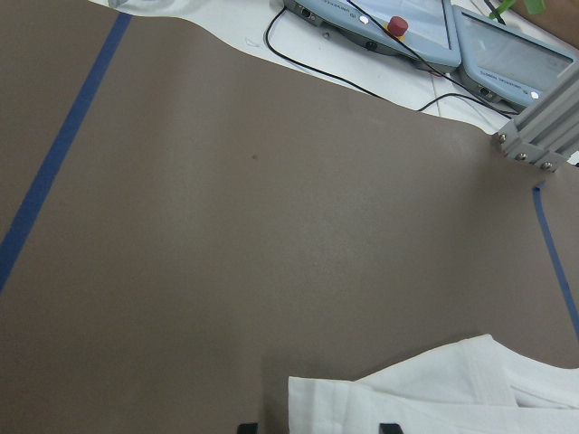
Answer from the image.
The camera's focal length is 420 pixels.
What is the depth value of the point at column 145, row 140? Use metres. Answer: About 0.284 metres.
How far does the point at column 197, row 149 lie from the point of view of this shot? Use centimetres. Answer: About 29.6 centimetres.
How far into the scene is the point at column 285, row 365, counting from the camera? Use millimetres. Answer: About 236 millimetres.
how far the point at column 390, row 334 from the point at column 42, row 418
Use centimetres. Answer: About 19.5 centimetres.
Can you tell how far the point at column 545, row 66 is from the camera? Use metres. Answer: About 0.784 metres.
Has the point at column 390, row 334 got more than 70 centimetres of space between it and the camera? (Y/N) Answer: N.
